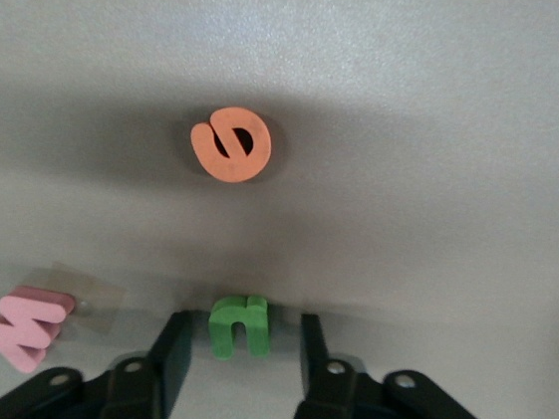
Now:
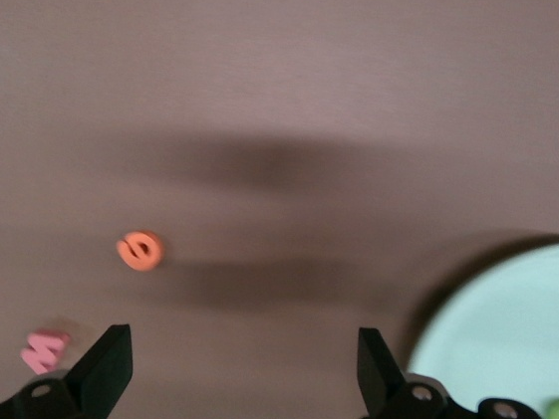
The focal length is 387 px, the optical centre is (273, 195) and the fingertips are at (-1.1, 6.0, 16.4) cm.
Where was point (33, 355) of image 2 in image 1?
[8, 334]
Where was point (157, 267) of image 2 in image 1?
[255, 182]
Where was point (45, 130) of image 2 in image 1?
out of view
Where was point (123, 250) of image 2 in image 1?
[202, 140]
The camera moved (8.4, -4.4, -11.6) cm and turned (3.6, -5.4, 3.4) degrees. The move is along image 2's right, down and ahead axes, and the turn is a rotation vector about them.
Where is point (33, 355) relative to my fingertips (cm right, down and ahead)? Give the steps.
In image 1: (8, 334)
Lens distortion: small
With the camera's turn undone = (8, 334) rotated by (-3.6, 5.4, -3.4) degrees = (62, 367)
Disparity in x = 62 − 33 = 29 px
Pixels from centre = 62 − 273 = -211 px
Depth = (focal length × move right − pixels from centre × move ahead) ÷ disparity = (387 × 8.4 − (-211) × (-11.6)) ÷ 29 = (3250.8 − 2447.6) ÷ 29 = 803.2 ÷ 29 = 27.7 cm
Right of the camera ≈ -17.5 cm
Down from the camera ≈ 11.6 cm
Offset = (right, down, depth) − fingertips = (-17.5, 11.6, 27.7) − (-1.1, 6.0, 16.4) = (-16.4, 5.6, 11.3) cm
Is that point where the fingertips would close? no
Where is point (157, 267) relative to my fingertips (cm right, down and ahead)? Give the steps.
In image 1: (255, 182)
Lens distortion: small
With the camera's turn undone = (255, 182) rotated by (-3.6, 5.4, -3.4) degrees = (291, 206)
Disparity in x = 291 − 157 = 134 px
Pixels from centre = 291 − 273 = 18 px
Depth = (focal length × move right − pixels from centre × move ahead) ÷ disparity = (387 × 8.4 − 18 × (-11.6)) ÷ 134 = (3250.8 − (-208.8)) ÷ 134 = 3459.6 ÷ 134 = 25.8 cm
Right of the camera = (x − centre x) × depth ÷ focal length = (157 − 273) × 25.8 ÷ 387 = -7.7 cm
Down from the camera = (y − centre y) × depth ÷ focal length = (267 − 195) × 25.8 ÷ 387 = 4.8 cm
Offset = (right, down, depth) − fingertips = (-7.7, 4.8, 25.8) − (-1.1, 6.0, 16.4) = (-6.6, -1.2, 9.4) cm
Is that point where the fingertips would close? no
